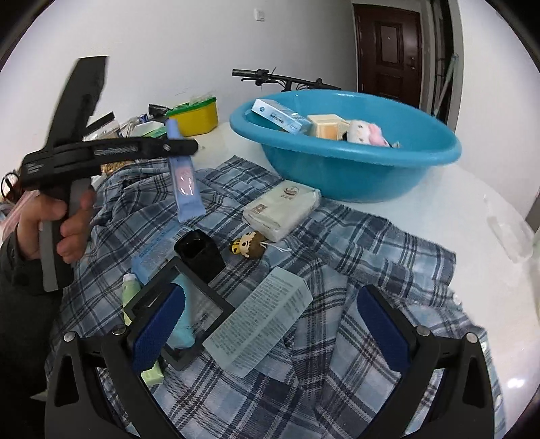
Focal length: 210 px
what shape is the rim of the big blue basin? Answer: The rim is a rounded oval.
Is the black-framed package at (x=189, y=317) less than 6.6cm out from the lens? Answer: Nope.
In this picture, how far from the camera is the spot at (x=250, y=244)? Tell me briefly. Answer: Estimated at 18.9cm.
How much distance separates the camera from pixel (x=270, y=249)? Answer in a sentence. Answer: It's about 19.6cm away.
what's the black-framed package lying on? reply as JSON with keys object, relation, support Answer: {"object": "black-framed package", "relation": "on", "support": "dark striped cloth"}
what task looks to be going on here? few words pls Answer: picking up and sorting small items
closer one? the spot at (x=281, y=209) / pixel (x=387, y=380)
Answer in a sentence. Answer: Pixel (x=387, y=380) is nearer.
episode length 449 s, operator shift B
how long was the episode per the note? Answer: The episode was 449 s long.
